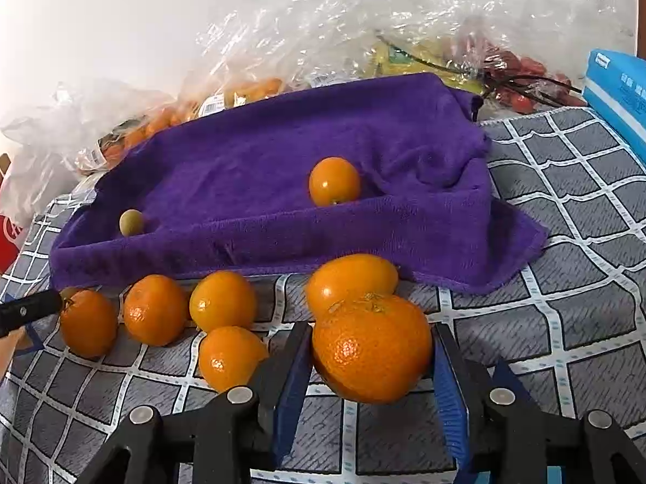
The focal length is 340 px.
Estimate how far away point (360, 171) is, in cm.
23.5
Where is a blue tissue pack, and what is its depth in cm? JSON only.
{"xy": [642, 102], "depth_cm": 17.5}
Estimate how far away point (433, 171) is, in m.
0.211
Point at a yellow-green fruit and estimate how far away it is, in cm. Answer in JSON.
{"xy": [132, 223], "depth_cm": 22.6}
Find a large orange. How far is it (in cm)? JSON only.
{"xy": [371, 344], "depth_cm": 9.8}
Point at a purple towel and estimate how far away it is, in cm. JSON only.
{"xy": [220, 192], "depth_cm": 25.7}
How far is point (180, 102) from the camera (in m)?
0.419
